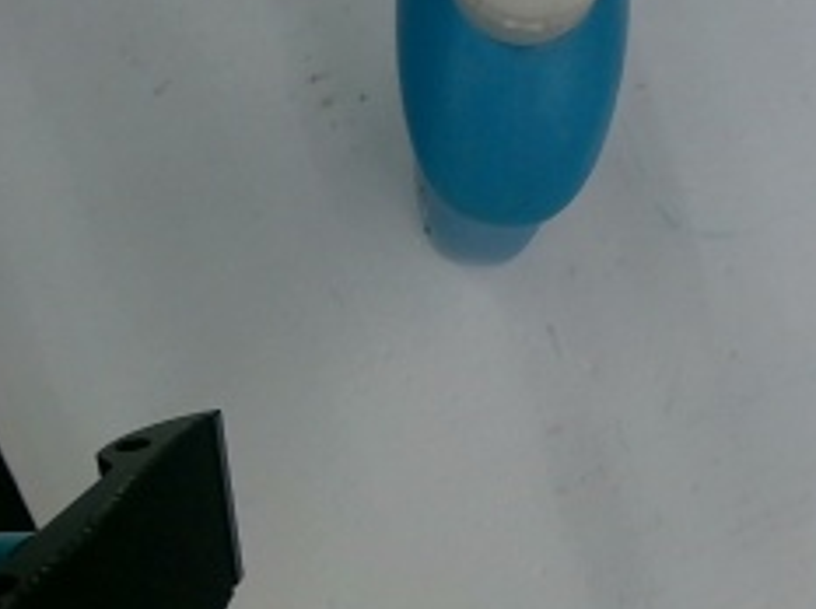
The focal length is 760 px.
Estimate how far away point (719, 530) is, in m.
0.357
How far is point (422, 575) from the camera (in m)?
0.347
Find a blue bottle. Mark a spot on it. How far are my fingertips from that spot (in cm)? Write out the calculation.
Where the fingertips would meet: at (563, 435), depth ≈ 11.2 cm
Blue bottle: at (513, 36), depth ≈ 15.5 cm
Ahead = object depth - fingertip depth = 15.5 - 11.2 = 4.3 cm
Right of the fingertips ≈ -0.7 cm
Down from the fingertips ≈ -7.9 cm
Distance = sqrt(ahead^2 + right^2 + down^2) = sqrt(4.3^2 + (-0.7)^2 + (-7.9)^2) = 9.0 cm
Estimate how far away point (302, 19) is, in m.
0.318
